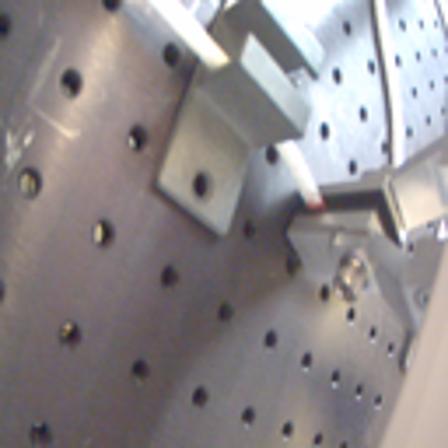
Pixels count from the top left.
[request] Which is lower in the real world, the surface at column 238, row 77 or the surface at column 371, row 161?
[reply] the surface at column 371, row 161
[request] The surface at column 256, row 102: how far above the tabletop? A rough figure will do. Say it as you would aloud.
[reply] twenty-one millimetres
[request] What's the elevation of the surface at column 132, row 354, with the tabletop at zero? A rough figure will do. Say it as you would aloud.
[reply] zero millimetres
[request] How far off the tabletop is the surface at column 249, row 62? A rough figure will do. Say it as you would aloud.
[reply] twenty-eight millimetres
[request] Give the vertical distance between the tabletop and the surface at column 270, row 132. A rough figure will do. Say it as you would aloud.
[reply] seventeen millimetres
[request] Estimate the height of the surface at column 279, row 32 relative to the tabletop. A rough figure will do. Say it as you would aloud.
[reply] twenty-five millimetres
